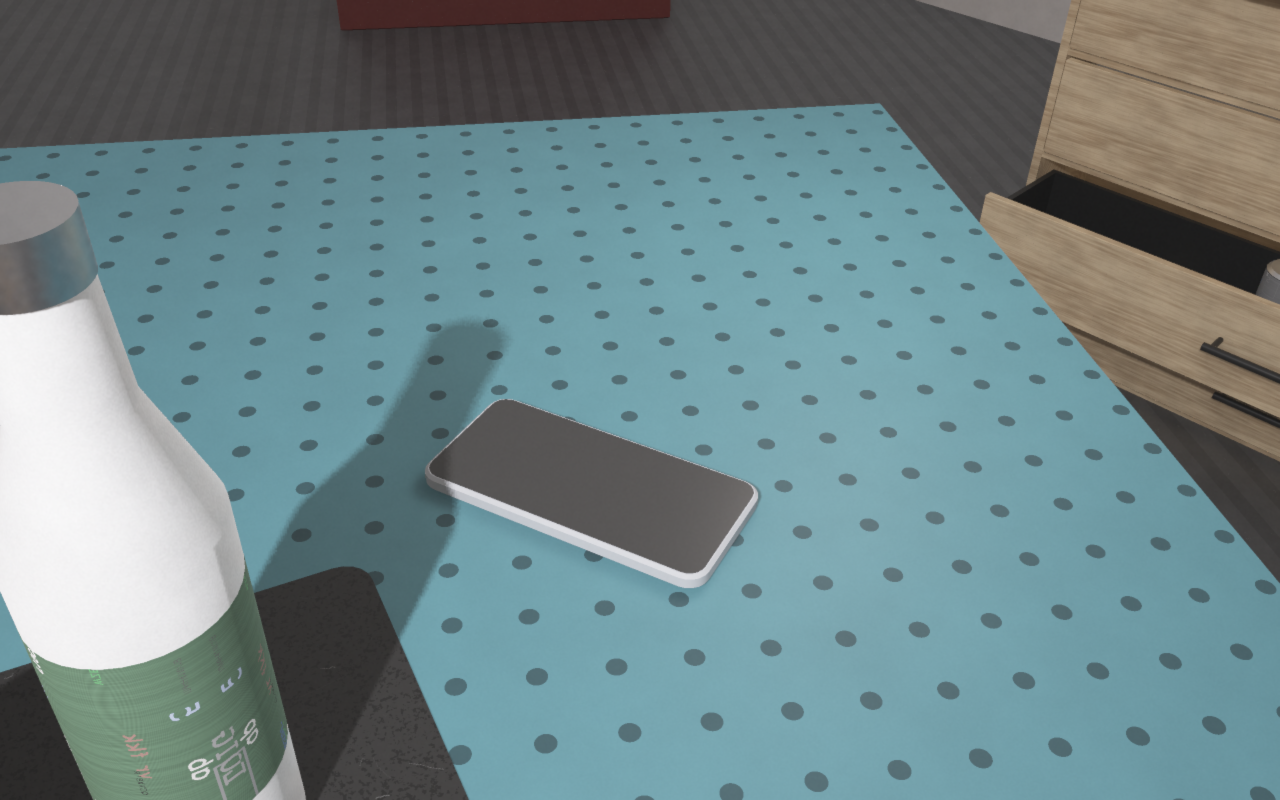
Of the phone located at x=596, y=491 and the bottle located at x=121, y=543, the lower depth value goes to the bottle.
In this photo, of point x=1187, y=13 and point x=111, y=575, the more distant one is point x=1187, y=13.
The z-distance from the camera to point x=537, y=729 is 43 centimeters.
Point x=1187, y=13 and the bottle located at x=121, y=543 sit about 152 centimeters from each other.
